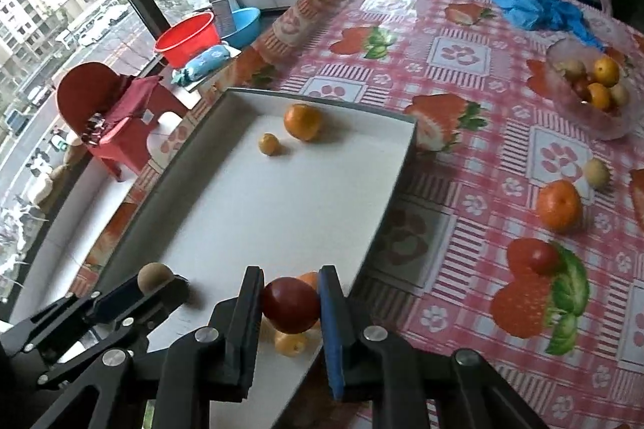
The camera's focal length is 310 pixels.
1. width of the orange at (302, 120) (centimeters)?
3.5 cm
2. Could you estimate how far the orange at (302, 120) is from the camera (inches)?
10.7 in
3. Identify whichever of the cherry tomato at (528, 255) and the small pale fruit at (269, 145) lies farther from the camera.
the small pale fruit
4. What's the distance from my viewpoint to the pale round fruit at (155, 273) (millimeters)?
178 mm
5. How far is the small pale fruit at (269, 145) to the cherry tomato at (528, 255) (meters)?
0.243 m
